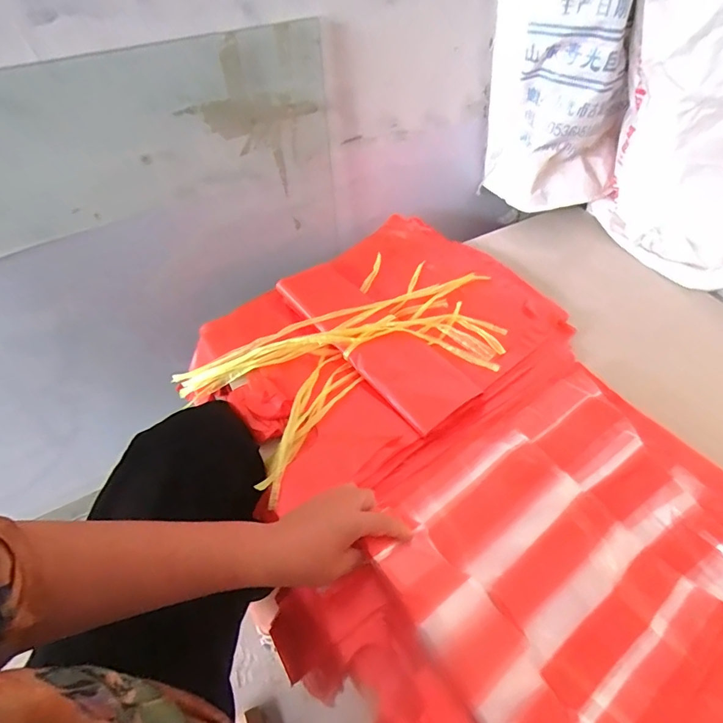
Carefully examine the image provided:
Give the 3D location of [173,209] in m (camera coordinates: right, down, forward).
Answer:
(-0.288, -0.233, 0.697)

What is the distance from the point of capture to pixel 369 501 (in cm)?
48.8

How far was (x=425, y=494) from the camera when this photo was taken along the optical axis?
538mm

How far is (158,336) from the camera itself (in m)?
0.91

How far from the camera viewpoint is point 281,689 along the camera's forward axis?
799mm

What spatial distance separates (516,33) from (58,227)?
738mm

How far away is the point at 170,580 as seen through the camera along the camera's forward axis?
1.248 feet

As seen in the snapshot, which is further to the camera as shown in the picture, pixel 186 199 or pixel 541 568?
pixel 186 199

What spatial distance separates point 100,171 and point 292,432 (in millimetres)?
410

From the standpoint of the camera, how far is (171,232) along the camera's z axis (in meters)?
0.74

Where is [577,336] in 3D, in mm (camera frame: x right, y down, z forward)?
(359, -42, 753)

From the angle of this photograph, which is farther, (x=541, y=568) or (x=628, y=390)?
(x=628, y=390)

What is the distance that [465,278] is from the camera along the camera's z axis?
0.75 meters

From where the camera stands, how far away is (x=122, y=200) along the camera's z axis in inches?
25.08

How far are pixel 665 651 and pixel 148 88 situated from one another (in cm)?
84.8

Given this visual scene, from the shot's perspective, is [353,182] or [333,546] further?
[353,182]

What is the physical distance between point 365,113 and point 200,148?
27.7cm

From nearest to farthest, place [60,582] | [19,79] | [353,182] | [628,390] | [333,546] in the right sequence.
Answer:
[60,582] → [333,546] → [19,79] → [628,390] → [353,182]

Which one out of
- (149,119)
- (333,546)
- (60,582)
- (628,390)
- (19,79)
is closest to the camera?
(60,582)

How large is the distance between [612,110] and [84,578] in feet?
3.34

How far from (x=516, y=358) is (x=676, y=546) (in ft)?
0.97

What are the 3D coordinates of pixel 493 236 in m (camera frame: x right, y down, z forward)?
(0.257, -0.245, 0.888)

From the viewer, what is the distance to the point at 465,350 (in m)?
0.68
